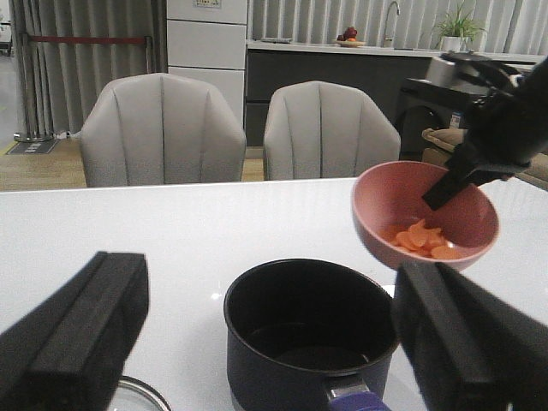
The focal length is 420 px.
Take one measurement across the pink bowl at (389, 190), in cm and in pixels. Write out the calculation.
Real span ~ 12.9 cm
Edges: (354, 215), (496, 215)
Span in pixels = 496 - 354 = 142 px
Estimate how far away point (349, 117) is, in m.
1.448
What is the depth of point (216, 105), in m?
1.341
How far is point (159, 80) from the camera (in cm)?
135.0
